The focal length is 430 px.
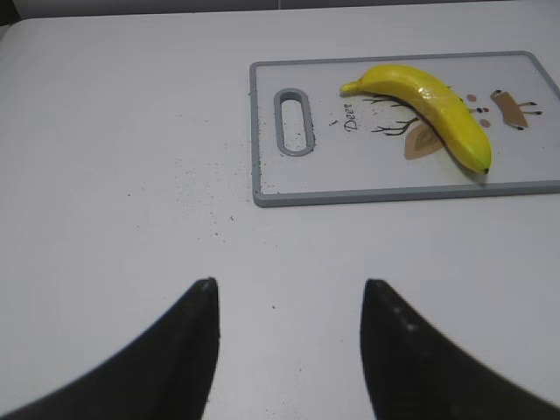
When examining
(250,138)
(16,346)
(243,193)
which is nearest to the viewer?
(16,346)

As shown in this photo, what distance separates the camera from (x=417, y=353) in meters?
0.08

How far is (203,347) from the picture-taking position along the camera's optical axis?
100 mm

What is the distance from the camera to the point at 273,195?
0.41m

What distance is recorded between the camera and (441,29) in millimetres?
587

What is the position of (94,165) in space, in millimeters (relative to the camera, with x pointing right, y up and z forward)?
(-197, 33, 454)

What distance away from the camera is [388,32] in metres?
0.59

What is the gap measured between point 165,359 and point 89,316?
1.020ft

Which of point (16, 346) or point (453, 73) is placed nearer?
point (16, 346)

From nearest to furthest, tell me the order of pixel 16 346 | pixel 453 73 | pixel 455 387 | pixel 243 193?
pixel 455 387, pixel 16 346, pixel 243 193, pixel 453 73

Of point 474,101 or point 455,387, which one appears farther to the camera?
point 474,101

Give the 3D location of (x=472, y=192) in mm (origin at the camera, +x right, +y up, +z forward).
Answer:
(181, 5, 409)

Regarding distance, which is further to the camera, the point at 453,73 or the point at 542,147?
the point at 453,73

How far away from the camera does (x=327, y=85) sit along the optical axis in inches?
20.33

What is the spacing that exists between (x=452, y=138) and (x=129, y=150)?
1.101 feet

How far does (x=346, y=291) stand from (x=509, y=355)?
0.413 ft

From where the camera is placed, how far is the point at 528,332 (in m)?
0.33

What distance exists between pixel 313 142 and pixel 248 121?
84mm

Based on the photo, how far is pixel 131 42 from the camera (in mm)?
597

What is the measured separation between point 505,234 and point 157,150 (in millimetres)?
351

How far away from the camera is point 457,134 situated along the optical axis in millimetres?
419

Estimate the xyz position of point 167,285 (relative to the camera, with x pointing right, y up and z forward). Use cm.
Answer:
(-9.7, -7.5, 36.4)

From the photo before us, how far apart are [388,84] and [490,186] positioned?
15.6 centimetres
